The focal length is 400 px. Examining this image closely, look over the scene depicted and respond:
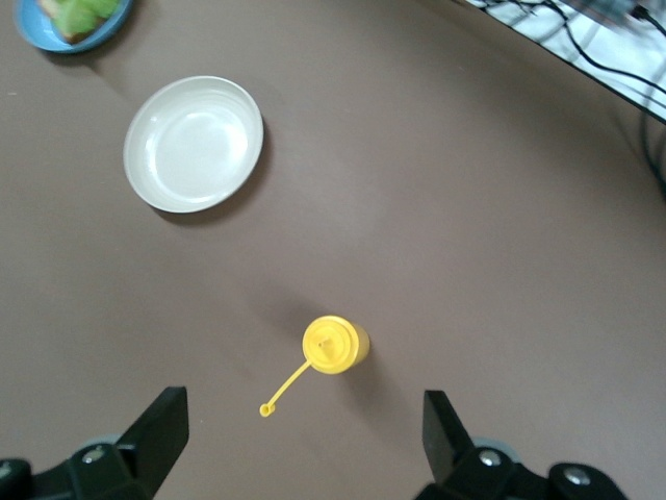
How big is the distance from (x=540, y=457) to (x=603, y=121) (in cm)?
38.9

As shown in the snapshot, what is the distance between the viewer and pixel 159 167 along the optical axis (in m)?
0.563

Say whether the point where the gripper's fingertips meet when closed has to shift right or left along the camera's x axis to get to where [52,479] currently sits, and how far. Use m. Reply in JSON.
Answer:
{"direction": "left", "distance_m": 0.062}

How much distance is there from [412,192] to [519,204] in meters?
0.126

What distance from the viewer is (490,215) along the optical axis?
475 millimetres

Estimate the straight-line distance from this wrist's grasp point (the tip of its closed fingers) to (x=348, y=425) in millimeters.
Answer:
318

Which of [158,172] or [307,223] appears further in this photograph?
[158,172]

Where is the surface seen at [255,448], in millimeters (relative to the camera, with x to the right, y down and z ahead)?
(-93, 227, 463)

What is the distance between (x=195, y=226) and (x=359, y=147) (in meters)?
0.242

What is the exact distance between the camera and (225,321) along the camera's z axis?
502 millimetres

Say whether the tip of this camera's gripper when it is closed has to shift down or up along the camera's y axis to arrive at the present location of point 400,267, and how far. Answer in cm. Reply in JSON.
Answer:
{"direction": "up", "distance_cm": 4.2}

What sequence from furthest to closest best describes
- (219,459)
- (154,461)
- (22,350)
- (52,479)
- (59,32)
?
(59,32), (22,350), (219,459), (154,461), (52,479)

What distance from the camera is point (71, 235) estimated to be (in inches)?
22.41

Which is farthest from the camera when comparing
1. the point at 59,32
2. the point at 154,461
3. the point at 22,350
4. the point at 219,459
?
the point at 59,32

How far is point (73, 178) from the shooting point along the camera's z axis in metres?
0.591

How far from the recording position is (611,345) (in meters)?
0.423

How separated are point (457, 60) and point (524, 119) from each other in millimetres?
119

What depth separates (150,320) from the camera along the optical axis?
520 mm

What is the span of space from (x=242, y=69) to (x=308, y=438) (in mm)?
503

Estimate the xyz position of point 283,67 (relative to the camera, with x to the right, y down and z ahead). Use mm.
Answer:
(-74, -262, 570)

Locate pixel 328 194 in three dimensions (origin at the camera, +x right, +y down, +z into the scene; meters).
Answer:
(-0.010, -0.074, 0.516)

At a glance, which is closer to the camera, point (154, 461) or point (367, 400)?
point (154, 461)

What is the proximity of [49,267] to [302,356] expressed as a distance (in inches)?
15.34

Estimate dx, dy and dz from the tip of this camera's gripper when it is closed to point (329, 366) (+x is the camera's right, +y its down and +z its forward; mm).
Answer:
(6, 32, 159)

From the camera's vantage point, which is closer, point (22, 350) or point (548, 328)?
point (548, 328)

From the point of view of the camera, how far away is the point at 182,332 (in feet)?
1.669

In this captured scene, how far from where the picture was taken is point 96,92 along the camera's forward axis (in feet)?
2.030
